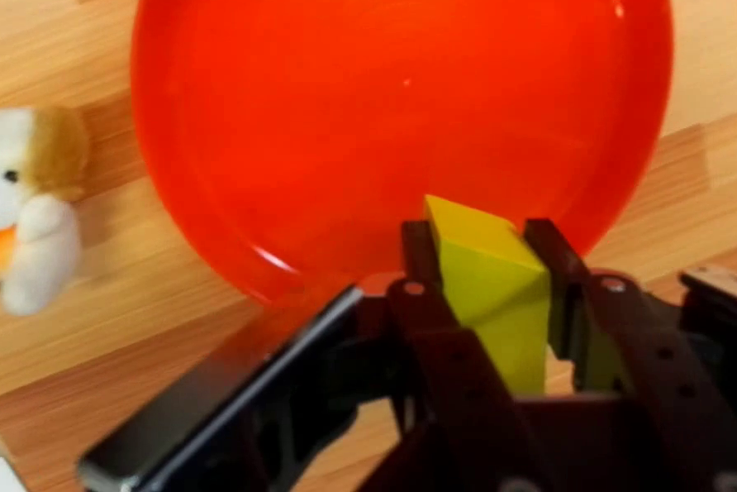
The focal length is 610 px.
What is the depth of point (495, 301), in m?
0.149
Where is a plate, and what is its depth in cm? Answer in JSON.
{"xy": [399, 79], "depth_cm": 21.9}
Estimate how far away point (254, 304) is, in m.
0.240
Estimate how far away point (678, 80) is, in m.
0.236
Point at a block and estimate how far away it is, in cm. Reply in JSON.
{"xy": [490, 286], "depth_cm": 14.9}
